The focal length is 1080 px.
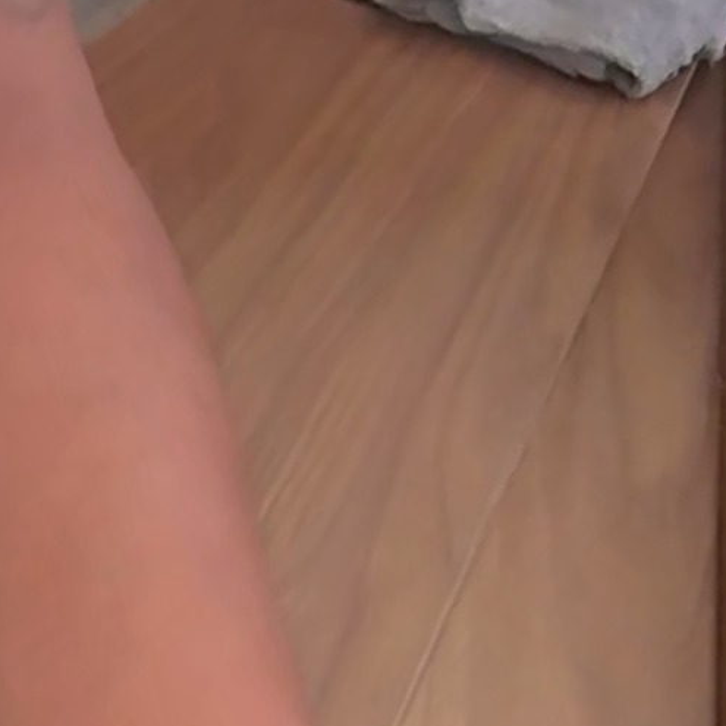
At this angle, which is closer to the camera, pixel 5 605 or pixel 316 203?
pixel 5 605

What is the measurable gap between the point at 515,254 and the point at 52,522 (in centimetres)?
21.1

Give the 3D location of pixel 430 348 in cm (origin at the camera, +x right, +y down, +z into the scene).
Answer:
(2.1, -0.5, 34.0)

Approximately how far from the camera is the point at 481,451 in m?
0.32

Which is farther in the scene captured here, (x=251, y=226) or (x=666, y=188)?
(x=666, y=188)

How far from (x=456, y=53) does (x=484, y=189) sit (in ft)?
0.30

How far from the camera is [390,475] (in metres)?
0.30

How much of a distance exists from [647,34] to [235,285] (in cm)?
21.7

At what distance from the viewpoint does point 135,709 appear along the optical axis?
187 mm

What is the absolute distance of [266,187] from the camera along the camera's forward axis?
38.1 centimetres

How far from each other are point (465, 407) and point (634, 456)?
0.06m

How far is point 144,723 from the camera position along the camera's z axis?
18.6 centimetres

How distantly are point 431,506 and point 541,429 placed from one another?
0.06 meters

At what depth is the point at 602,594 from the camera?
304 mm

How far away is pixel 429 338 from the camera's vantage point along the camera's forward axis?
344 mm

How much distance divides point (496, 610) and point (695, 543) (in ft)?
0.20

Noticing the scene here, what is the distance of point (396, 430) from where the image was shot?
315 mm

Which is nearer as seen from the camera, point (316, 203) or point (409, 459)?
point (409, 459)

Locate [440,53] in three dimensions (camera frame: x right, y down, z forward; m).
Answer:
(0.033, -0.132, 0.455)

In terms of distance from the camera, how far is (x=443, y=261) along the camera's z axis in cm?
36.8

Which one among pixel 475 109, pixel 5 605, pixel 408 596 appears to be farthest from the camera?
pixel 475 109

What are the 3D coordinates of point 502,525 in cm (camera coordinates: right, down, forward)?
(4.0, 4.7, 31.8)

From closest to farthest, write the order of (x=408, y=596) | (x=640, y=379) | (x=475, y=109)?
(x=408, y=596) < (x=640, y=379) < (x=475, y=109)
